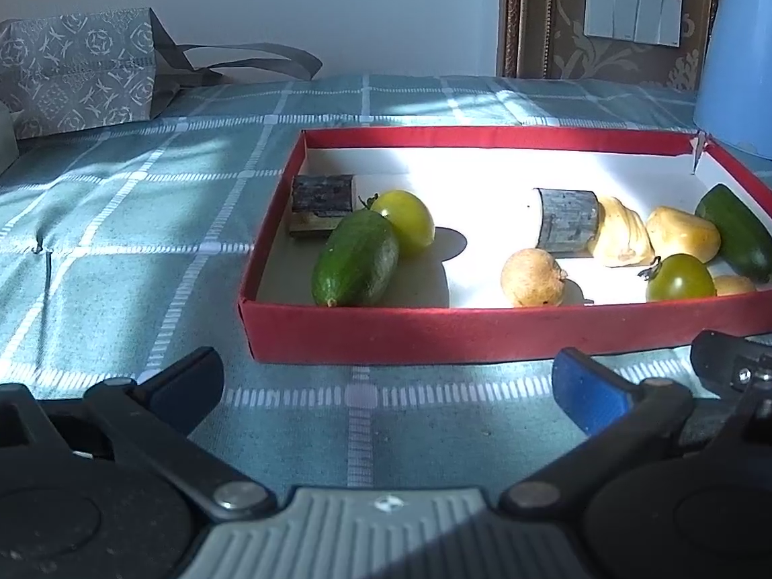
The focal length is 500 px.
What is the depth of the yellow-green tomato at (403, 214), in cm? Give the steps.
True size ~ 3.5 cm
Opposite edges: (386, 191), (427, 248)
Apparent size = sqrt((427 - 386)**2 + (248 - 191)**2) = 70 px
Distance from the camera = focal length * true size / apparent size = 500 * 3.5 / 70 = 25.0 cm
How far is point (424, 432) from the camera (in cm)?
17.2
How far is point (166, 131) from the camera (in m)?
0.441
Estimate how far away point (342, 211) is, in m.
0.253
